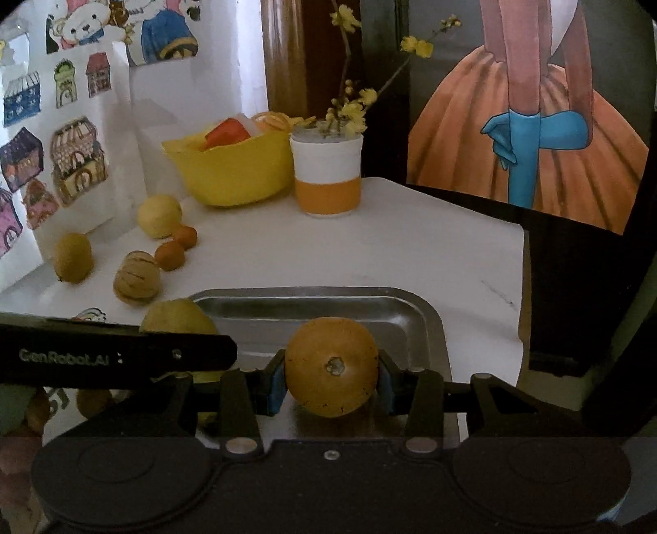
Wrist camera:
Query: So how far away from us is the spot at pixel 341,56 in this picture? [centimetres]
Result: It's roughly 46.3cm from the lens.
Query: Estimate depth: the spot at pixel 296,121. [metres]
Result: Estimated at 0.417m.
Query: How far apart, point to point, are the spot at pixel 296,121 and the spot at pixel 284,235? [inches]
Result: Straight line: 8.4in.
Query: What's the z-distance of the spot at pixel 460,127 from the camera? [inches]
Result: Around 21.5in.
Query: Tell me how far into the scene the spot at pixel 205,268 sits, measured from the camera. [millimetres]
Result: It's roughly 287mm from the lens.
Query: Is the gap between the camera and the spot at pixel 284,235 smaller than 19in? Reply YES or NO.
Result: YES
